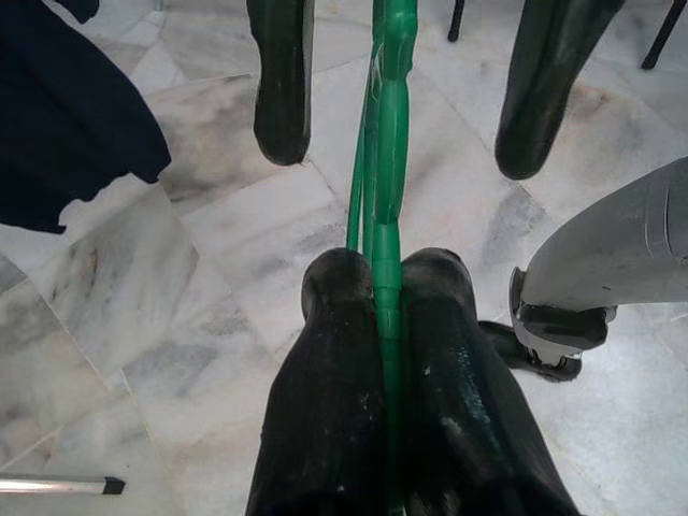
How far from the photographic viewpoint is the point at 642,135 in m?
0.84

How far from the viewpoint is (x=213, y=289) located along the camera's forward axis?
850 millimetres

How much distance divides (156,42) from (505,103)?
118.1cm

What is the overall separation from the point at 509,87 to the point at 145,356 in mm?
873

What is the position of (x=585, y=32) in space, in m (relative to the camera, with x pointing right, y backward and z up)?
(0.046, -0.081, 0.044)

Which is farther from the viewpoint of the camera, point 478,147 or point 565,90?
point 478,147

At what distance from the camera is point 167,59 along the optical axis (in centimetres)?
102.4

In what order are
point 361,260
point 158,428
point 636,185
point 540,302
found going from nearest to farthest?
point 361,260 < point 636,185 < point 540,302 < point 158,428

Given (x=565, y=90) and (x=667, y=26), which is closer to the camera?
(x=565, y=90)

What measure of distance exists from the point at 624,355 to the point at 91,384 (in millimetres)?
968

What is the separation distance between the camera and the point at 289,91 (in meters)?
0.09

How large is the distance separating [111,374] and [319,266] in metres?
0.89

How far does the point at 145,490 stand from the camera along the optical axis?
754mm

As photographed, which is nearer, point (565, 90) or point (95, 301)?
point (565, 90)

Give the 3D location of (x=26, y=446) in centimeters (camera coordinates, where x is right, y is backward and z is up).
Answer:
(-60.1, -80.8, -34.8)

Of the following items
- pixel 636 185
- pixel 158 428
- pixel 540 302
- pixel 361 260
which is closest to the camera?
pixel 361 260

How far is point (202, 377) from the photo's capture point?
802mm

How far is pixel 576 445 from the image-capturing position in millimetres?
684

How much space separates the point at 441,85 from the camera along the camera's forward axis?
3.041ft

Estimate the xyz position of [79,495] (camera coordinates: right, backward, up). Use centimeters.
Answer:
(-47.5, -76.5, -41.6)

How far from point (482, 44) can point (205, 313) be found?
822mm

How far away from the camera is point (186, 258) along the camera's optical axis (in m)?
0.88

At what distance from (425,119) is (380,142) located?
0.89 meters
